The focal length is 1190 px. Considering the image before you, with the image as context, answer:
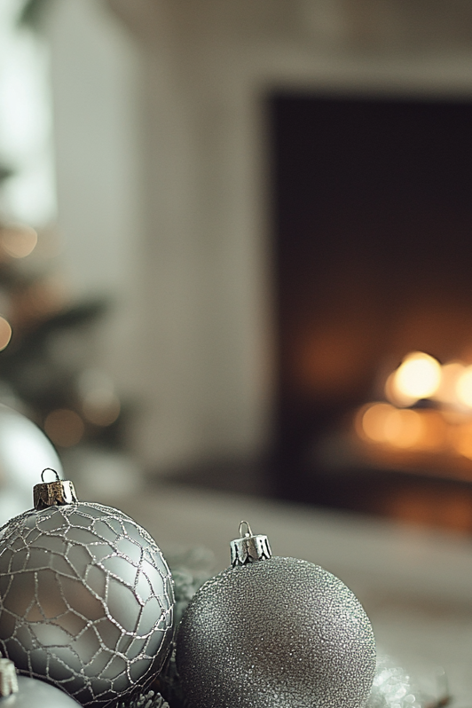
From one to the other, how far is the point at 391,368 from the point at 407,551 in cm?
48

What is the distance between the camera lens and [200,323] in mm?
2887

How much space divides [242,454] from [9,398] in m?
0.75

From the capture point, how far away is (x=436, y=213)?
8.52ft

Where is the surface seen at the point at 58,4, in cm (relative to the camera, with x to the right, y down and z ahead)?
(-40, -78, 262)

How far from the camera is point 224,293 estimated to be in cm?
285

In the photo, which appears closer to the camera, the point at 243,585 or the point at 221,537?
the point at 243,585

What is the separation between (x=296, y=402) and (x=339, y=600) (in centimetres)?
225

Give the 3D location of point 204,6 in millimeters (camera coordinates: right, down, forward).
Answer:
(-72, -795, 2690)

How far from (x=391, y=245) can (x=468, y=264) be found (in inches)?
7.2

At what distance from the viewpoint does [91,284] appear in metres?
2.77

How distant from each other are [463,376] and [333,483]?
37 cm

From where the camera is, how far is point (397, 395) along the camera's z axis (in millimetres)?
2679

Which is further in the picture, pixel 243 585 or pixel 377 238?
pixel 377 238

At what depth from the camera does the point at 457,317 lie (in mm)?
2633

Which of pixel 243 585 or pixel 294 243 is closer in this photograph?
pixel 243 585

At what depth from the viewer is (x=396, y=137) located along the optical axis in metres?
2.60

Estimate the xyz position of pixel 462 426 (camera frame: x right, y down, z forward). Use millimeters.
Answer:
(488, 154, 2600)

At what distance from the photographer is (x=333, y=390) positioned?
2.85 meters

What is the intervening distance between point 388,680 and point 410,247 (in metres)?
1.81

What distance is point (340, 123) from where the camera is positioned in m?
2.64
